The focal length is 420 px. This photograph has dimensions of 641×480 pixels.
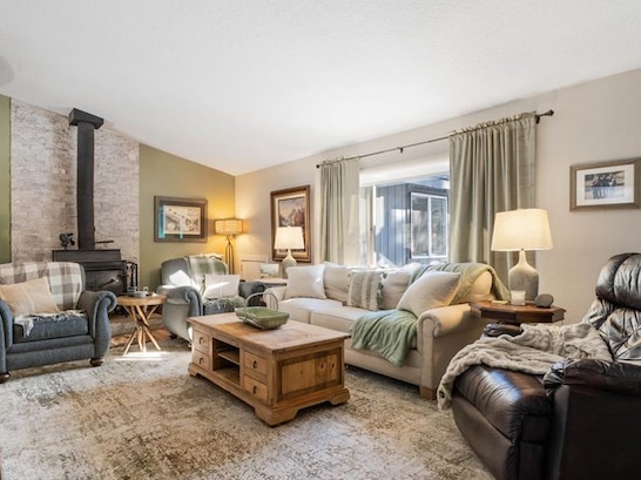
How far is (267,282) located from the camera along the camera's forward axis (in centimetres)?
517

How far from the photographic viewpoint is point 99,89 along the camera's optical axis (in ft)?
15.2

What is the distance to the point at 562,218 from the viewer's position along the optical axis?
341 centimetres

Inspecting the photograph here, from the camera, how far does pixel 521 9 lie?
2.56 meters

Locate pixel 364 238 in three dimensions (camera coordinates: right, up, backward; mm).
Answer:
(537, 10, -5191)

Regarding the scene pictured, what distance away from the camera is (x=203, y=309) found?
4.42 m

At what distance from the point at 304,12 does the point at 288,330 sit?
219cm

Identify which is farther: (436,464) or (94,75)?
(94,75)

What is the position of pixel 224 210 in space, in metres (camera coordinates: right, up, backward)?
(-1.62, 0.49, -7.02)

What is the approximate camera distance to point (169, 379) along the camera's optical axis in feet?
10.8

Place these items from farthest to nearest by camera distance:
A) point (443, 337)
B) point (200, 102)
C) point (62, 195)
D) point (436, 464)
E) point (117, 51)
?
point (62, 195), point (200, 102), point (117, 51), point (443, 337), point (436, 464)

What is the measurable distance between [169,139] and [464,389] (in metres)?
5.23

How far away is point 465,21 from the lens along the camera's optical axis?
107 inches

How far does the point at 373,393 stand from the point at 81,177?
15.1ft

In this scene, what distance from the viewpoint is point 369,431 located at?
244cm

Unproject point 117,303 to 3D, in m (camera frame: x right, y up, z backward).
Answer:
(-1.98, -0.62, -3.97)

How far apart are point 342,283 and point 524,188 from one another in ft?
6.34

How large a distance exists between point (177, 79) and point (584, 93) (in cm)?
352

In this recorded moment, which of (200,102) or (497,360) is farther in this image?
(200,102)

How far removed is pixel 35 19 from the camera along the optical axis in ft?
11.1

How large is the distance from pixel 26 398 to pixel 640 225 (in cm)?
449

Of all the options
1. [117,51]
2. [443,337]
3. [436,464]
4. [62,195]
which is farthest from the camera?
[62,195]

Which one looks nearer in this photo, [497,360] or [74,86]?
[497,360]
